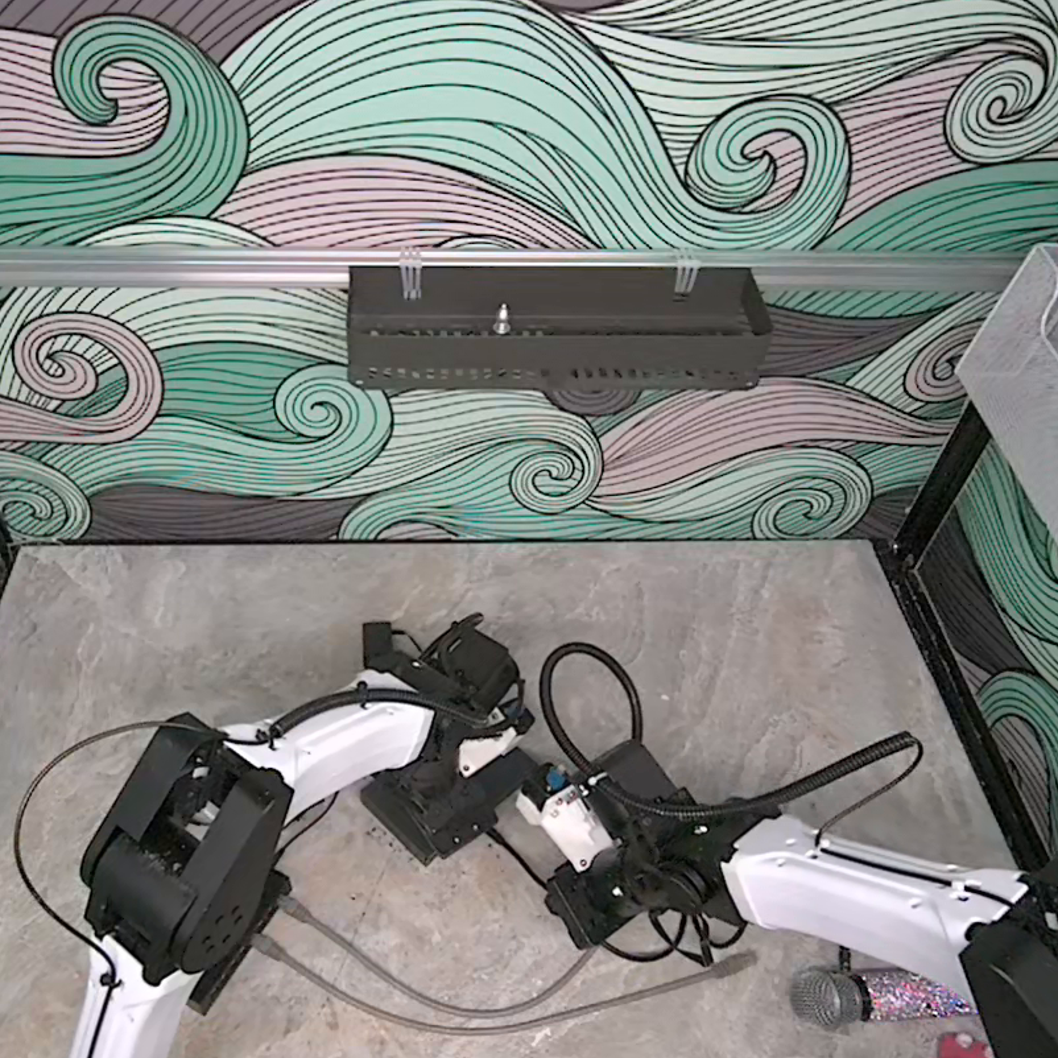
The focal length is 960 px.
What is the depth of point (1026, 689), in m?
1.068
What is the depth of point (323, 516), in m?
1.251
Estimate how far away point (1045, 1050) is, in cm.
44.6
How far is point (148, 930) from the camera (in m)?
0.551
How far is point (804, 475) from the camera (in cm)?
122.8
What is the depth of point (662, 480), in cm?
123.3
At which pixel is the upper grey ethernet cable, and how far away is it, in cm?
(380, 967), 88.6 cm
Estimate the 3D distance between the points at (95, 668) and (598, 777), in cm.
65.0
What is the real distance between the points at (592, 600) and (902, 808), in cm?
41.1
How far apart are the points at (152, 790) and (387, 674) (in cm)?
21.6
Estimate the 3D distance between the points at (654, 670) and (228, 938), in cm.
68.9
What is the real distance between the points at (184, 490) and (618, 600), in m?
0.578
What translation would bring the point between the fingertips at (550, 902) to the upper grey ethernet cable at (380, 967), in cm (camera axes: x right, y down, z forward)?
-15.9, 5.6, -1.3
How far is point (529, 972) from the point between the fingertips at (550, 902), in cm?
6.6
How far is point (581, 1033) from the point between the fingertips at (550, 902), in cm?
11.5
